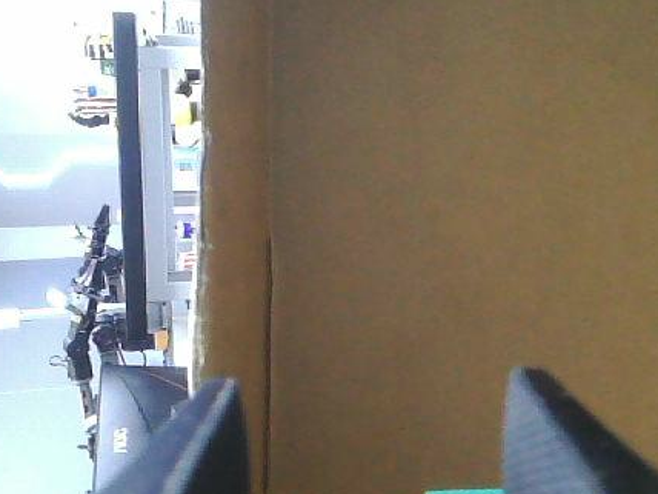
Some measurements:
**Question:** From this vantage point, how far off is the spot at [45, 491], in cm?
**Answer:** Roughly 337 centimeters.

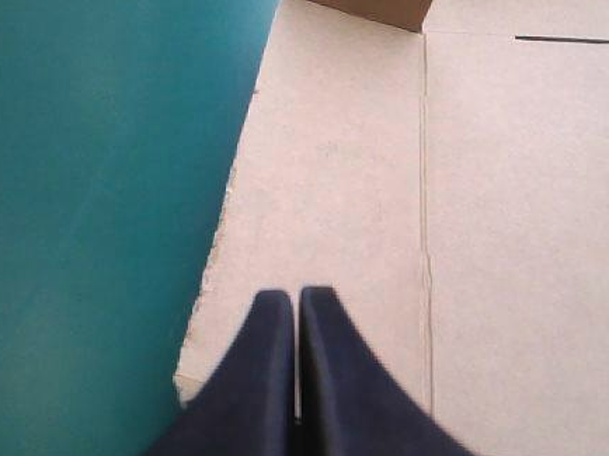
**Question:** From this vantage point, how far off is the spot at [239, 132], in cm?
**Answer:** Roughly 40 centimeters.

